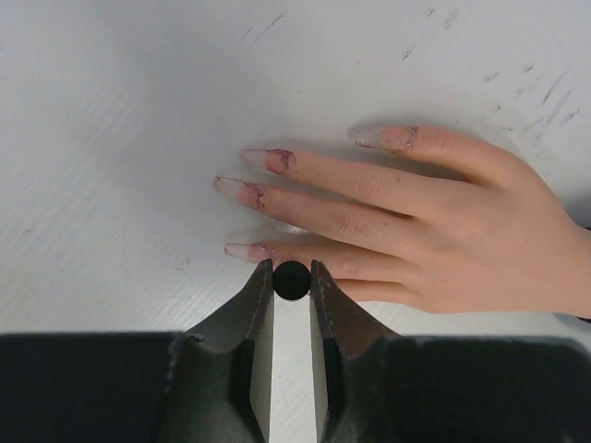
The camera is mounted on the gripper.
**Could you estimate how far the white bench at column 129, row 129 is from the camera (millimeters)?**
153 millimeters

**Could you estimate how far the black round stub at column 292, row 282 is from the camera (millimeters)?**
137 millimeters

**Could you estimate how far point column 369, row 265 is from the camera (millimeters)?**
169 millimeters

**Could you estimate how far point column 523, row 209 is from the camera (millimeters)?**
162 millimeters

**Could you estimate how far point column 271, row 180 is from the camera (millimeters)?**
170 millimeters

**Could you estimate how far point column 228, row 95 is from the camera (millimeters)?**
157 millimeters

